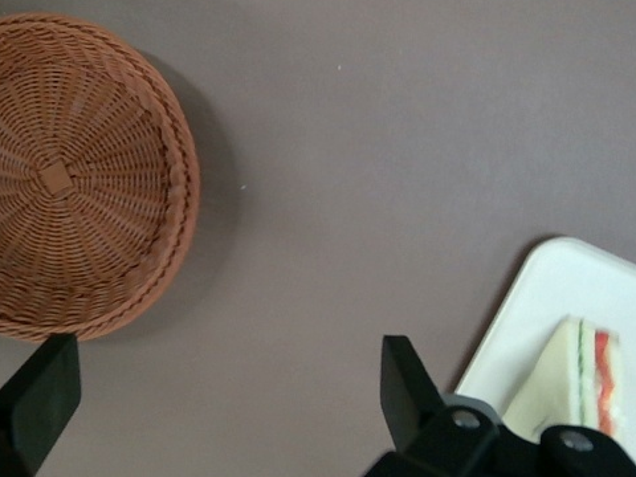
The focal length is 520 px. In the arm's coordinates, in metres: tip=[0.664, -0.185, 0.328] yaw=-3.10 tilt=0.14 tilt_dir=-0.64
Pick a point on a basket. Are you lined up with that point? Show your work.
Basket: at (44, 163)
Spot straight below the gripper: (294, 205)
Offset right in the image ≈ -0.235 m
Offset up in the image ≈ 0.043 m
Image right, in the arm's axes = (cos(yaw), sin(yaw)) = (cos(-3.10), sin(-3.10)) = (-0.999, -0.042)
Image up, in the arm's axes = (-sin(yaw), cos(yaw)) = (0.042, -0.999)
Move = offset right × image right + offset up × image up = -0.235 × (-0.999, -0.042) + 0.043 × (0.042, -0.999) = (0.237, -0.033) m
Goal = tip + move = (0.664, -0.185) + (0.237, -0.033) = (0.901, -0.218) m
Length of the move = √(0.237² + (-0.033)²) = 0.239 m
Lined up (within 0.02 m)? 0.239 ≥ 0.02, so no
